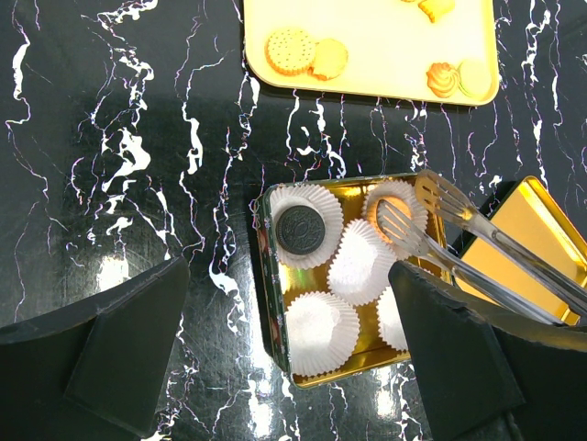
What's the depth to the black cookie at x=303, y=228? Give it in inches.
12.9 inches
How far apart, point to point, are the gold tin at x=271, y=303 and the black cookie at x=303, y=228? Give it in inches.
2.9 inches
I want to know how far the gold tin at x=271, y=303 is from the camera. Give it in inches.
12.2 inches
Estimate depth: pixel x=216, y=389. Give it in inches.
12.6 inches
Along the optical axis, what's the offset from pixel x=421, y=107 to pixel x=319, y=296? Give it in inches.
-3.5 inches
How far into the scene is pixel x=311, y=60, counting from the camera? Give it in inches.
13.6 inches
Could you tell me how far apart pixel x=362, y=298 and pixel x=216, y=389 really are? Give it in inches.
6.1 inches
